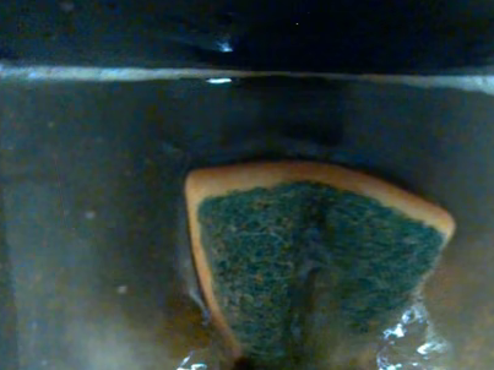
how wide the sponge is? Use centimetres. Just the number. 5.3
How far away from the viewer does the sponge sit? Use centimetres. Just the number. 8.1
